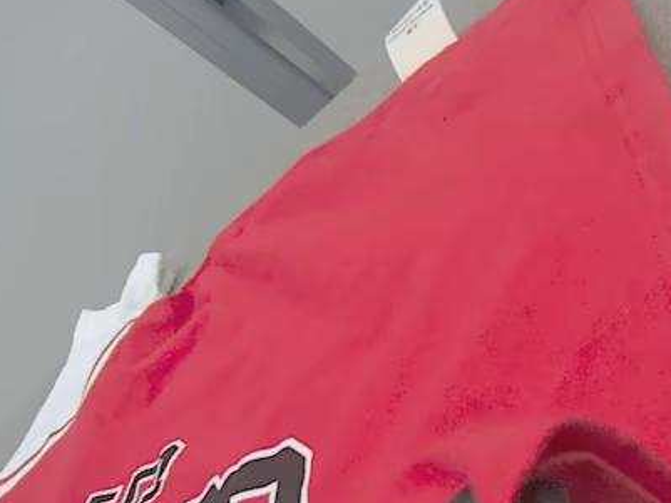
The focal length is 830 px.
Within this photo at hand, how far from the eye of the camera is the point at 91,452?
37.7 cm

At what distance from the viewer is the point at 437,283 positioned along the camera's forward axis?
23.5 cm

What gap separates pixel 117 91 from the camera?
74.5cm

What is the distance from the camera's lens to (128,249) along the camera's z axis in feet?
2.877

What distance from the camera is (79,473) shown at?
374 mm

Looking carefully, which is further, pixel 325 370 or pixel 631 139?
pixel 325 370

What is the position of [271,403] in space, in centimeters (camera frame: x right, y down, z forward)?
(-2.1, 5.1, 27.9)

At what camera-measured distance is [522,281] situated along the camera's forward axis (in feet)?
0.678

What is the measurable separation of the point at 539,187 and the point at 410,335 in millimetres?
54

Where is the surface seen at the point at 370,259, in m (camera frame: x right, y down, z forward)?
(0.012, 0.004, 0.272)

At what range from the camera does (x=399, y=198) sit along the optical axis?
0.915 ft

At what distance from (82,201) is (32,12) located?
0.620 feet

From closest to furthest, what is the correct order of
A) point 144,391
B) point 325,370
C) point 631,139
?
point 631,139 → point 325,370 → point 144,391

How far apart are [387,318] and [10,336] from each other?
827 millimetres

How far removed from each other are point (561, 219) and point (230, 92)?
55.9 centimetres

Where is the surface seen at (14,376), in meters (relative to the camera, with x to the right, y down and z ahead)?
(-0.368, 0.152, 1.035)

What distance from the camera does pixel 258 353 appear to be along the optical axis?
0.993ft

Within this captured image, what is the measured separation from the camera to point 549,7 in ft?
0.896

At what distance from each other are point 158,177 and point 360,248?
1.827 feet

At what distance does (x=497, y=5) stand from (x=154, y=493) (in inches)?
8.56

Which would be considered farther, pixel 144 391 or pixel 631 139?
pixel 144 391

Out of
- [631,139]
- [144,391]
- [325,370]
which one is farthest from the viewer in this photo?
[144,391]
